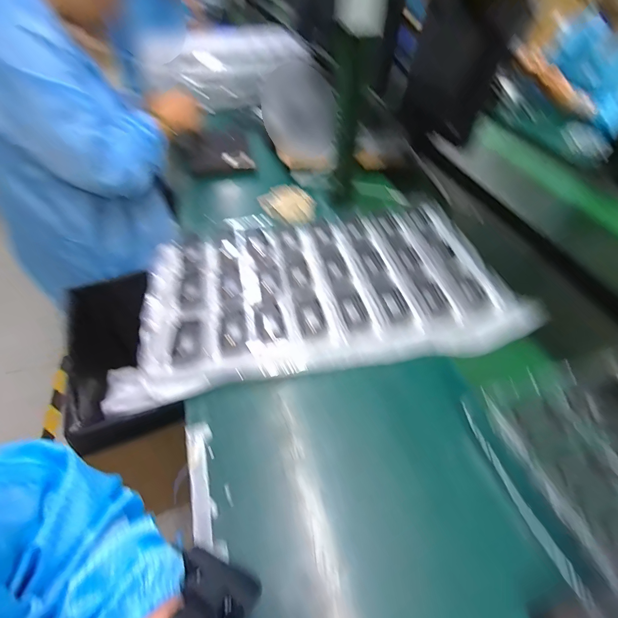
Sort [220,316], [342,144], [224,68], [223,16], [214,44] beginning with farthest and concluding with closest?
[223,16], [214,44], [224,68], [342,144], [220,316]

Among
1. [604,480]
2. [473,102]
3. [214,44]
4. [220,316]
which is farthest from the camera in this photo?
[214,44]

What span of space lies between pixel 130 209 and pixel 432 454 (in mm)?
767

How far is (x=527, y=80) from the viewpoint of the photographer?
108.3cm

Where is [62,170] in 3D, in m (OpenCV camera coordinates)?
(-0.472, -0.265, 0.688)

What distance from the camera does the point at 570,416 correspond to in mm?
388

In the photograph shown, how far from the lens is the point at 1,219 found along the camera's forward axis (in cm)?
84.5

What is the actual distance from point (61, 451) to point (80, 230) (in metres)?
0.705

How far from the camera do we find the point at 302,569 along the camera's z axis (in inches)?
14.00

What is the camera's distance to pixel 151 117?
0.725 m

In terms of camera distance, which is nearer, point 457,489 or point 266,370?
point 457,489

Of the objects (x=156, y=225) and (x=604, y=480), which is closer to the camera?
(x=604, y=480)

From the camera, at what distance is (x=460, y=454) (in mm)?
387

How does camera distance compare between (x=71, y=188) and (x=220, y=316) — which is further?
(x=71, y=188)

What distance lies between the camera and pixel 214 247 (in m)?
0.614

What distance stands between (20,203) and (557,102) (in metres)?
1.460

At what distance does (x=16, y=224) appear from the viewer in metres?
0.854

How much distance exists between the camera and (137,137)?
69.8cm

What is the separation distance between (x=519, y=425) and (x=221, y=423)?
1.096ft

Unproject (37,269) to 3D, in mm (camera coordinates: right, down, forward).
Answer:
(-735, -106, 971)

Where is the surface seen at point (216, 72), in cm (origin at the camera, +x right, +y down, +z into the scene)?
(-25.7, -66.0, 100.1)

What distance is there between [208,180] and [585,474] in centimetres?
83.9

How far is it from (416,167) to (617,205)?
45.6 centimetres
